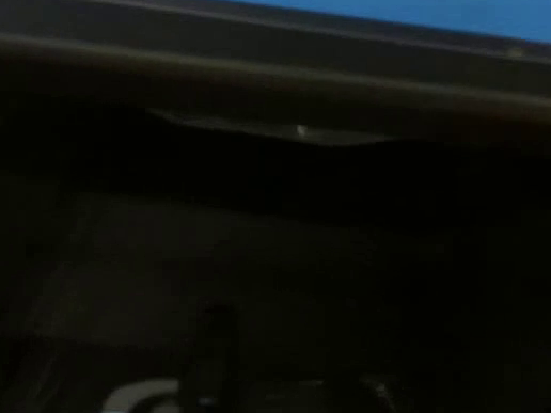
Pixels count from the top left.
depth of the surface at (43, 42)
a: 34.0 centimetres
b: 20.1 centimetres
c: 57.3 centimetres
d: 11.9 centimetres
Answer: b
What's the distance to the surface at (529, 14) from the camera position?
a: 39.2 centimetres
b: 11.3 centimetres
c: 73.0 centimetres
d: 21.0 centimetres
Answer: d
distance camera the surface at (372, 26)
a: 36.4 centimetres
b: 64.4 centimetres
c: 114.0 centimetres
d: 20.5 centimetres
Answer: d
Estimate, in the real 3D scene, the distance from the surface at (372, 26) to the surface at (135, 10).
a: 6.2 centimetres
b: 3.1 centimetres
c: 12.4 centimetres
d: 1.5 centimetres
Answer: a
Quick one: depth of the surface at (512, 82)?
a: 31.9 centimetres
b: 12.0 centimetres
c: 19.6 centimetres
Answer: c
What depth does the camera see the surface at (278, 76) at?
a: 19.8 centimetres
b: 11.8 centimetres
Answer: a
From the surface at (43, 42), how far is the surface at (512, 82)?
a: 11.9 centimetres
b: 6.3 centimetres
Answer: a
